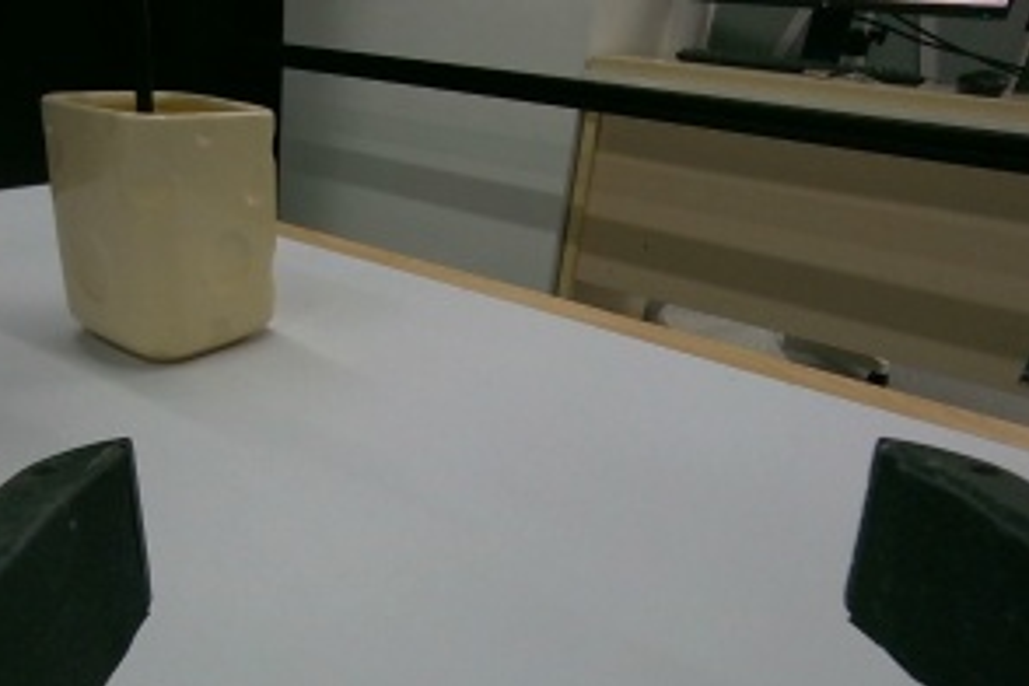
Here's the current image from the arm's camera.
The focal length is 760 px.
Is the cup's width bigger than 8 cm? Answer in JSON.
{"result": true}
